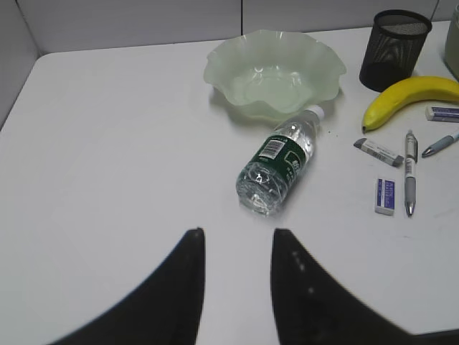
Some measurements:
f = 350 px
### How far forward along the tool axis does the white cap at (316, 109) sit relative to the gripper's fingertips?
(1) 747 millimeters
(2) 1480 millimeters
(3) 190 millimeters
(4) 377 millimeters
4

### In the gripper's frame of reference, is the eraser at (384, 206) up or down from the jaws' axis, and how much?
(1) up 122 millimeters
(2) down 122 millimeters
2

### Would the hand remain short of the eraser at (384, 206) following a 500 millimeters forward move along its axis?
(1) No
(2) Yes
1

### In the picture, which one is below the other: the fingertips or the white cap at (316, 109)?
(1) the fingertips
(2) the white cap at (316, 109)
1

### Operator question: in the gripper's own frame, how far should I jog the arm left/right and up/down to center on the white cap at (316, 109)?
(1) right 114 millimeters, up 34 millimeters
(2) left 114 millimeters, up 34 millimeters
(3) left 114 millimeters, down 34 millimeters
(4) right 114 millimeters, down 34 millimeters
4

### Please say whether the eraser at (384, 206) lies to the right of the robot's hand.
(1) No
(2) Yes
2

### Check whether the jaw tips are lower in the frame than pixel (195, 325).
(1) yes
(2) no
2

